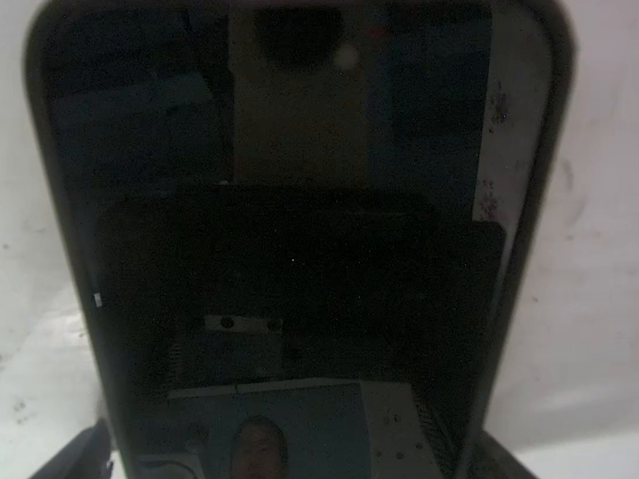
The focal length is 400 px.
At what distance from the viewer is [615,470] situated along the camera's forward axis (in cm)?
10.6

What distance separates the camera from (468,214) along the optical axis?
2.78 inches

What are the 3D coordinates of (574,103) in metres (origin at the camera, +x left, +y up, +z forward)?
(-0.040, 0.020, 0.067)

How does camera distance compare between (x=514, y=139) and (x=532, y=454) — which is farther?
(x=532, y=454)

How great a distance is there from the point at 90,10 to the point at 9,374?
0.08 meters

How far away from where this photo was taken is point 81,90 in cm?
5.8

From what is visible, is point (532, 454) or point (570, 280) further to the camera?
point (532, 454)

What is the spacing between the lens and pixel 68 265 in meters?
0.07

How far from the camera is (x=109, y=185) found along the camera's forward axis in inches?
2.52

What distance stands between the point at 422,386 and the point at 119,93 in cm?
7.6

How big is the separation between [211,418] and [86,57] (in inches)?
2.72

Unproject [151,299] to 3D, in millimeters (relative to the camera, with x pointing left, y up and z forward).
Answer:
(32, -11, 73)

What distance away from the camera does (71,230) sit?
0.07m

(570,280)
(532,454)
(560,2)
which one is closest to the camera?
(560,2)

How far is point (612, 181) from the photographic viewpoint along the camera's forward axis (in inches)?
2.87

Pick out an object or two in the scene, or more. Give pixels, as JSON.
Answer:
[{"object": "phone", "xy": [292, 251]}]

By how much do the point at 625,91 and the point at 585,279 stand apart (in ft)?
0.11

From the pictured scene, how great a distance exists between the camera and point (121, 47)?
56 millimetres
